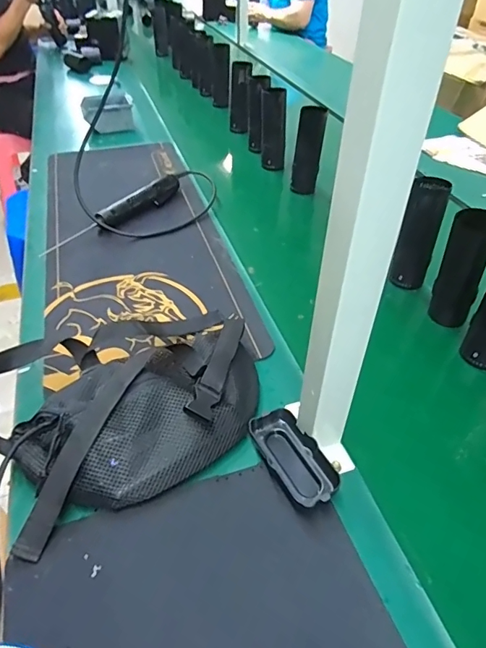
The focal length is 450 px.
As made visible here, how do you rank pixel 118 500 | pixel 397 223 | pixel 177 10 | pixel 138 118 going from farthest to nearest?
pixel 177 10
pixel 138 118
pixel 118 500
pixel 397 223

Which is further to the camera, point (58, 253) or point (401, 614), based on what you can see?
point (58, 253)

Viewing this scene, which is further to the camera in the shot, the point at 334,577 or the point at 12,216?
the point at 12,216

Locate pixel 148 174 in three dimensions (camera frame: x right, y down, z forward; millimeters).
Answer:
(-220, -349, 1061)

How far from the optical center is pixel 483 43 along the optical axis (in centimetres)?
154.7

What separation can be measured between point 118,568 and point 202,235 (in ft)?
1.851

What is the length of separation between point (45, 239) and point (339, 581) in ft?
2.284

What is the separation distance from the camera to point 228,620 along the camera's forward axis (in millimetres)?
405

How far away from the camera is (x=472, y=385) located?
644mm

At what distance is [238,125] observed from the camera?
1240 mm

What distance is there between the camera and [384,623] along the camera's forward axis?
37.4 centimetres

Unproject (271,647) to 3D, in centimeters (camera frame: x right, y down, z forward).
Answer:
(2.5, 27.8, 39.1)

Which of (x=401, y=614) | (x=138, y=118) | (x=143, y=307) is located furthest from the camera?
(x=138, y=118)

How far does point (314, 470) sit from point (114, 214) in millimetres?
597

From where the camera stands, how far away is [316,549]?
1.395 feet

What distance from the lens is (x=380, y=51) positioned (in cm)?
24.6

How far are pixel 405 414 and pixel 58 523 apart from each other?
523 millimetres

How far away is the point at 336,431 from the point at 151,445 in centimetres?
19.3

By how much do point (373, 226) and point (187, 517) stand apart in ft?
1.055

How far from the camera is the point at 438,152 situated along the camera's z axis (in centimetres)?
114.1

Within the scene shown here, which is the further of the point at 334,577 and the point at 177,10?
the point at 177,10

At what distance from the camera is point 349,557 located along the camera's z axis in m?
0.413

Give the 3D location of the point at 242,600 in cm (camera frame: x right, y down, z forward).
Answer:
(0.0, 25.1, 41.3)
